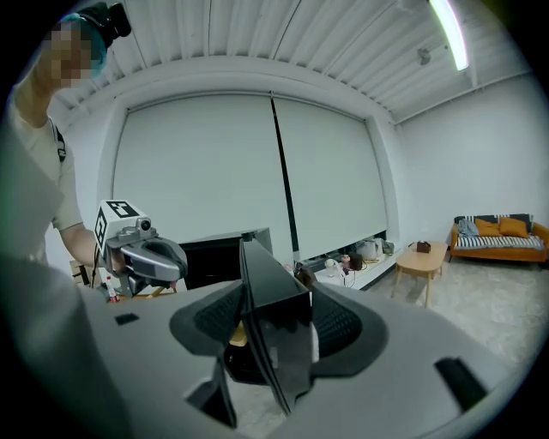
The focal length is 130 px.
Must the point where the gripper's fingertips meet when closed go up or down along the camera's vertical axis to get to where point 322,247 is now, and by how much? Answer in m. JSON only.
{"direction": "down", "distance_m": 0.255}

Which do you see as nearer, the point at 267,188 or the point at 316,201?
the point at 267,188

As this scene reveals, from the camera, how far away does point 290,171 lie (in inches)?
50.36

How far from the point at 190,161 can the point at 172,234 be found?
0.677 metres

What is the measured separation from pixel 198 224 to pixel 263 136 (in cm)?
107.7

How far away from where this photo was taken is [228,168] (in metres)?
1.113

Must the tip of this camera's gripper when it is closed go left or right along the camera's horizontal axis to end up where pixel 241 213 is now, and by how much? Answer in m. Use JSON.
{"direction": "left", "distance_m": 0.317}

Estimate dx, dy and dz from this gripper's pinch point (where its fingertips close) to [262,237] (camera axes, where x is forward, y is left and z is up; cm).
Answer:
(49.5, 6.0, -3.2)

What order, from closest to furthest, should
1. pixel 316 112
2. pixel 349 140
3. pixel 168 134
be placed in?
1. pixel 168 134
2. pixel 316 112
3. pixel 349 140

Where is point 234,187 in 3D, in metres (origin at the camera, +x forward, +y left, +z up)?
(1.132, 0.389, 0.297)

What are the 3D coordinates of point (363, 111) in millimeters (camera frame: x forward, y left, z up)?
(1543, -1441, 1825)

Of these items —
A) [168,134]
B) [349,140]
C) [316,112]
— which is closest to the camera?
[168,134]

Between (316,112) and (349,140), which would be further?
(349,140)

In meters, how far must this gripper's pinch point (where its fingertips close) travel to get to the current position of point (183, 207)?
1.210

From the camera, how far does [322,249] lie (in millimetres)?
1376

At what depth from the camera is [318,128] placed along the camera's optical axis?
1.431 meters

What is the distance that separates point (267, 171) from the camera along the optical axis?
4.033 feet

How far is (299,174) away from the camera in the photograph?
1313mm

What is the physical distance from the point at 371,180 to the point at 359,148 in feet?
1.738

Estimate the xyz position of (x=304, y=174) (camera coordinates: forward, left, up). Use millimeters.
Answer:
(1333, -298, 487)

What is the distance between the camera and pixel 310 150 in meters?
1.369

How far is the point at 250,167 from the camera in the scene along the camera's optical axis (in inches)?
46.39

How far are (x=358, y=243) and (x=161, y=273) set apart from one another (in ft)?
6.224

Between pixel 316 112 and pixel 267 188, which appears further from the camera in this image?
pixel 316 112

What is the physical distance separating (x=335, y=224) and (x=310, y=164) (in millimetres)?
752

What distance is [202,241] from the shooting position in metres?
0.496

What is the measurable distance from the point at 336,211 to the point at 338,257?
2.036ft
